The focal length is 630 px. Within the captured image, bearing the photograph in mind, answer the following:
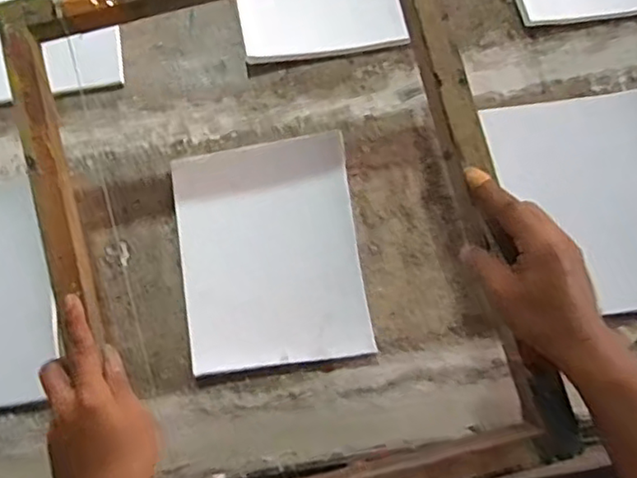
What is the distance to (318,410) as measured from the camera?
2.333 ft

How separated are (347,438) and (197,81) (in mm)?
466

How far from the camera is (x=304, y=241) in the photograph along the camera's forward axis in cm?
74.5

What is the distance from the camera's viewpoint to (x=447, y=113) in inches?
22.53

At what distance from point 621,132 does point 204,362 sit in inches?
21.93

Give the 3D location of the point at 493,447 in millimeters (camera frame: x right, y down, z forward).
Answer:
(144, 174, 560)

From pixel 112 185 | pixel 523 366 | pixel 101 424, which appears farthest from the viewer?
pixel 112 185

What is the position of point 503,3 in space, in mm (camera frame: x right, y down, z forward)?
(241, -310, 844)

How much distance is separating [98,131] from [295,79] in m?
0.263

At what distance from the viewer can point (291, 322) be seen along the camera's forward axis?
2.400 ft

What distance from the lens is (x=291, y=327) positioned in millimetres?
731

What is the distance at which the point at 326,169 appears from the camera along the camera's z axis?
0.753 m

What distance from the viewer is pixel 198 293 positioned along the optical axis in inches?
28.09

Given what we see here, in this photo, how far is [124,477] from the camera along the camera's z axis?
0.486m

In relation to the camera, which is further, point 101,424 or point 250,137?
point 250,137

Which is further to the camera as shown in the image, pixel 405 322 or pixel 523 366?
pixel 405 322

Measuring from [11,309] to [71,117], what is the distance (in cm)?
25.2

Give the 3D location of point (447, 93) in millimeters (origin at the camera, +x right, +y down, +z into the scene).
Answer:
(112, -129, 566)

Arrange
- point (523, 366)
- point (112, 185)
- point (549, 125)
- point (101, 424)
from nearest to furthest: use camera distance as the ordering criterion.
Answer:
1. point (101, 424)
2. point (523, 366)
3. point (112, 185)
4. point (549, 125)

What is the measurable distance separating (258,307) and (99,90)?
0.337 meters

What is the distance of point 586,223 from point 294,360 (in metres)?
0.404

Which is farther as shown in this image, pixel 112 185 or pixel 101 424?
pixel 112 185

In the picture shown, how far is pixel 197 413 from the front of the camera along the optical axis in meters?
0.693
